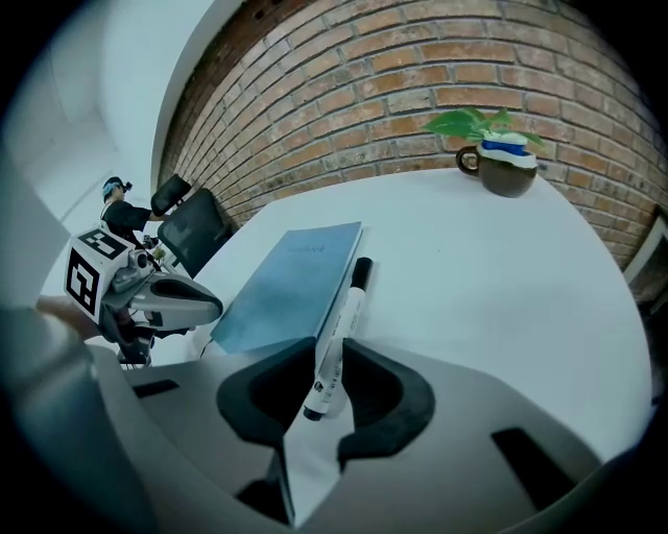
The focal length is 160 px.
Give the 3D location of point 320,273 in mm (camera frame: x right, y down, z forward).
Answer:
(-11, 13, 180)

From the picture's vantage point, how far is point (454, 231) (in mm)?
157

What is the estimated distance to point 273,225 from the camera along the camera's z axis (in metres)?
0.36

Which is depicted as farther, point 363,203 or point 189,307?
point 363,203

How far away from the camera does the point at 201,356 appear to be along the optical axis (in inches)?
6.39

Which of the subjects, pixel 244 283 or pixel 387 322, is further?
pixel 244 283

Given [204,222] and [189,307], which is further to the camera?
[204,222]

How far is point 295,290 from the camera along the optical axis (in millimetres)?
176

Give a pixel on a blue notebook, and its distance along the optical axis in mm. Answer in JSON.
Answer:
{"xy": [288, 287], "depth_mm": 185}

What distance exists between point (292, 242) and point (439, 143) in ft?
1.49

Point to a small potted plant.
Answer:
[500, 156]

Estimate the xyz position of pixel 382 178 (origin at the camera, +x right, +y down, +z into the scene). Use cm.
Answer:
(12.2, -19.8, 33.7)

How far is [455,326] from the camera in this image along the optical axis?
0.10 metres

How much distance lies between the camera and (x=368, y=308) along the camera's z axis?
0.14m

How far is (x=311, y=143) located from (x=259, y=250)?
1.355ft

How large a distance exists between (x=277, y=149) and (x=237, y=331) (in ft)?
2.06

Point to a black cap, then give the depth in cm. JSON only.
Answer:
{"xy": [361, 273], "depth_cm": 15.3}

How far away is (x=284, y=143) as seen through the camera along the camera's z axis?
1.583ft

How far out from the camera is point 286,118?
1.336 ft

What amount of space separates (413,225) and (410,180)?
163 mm
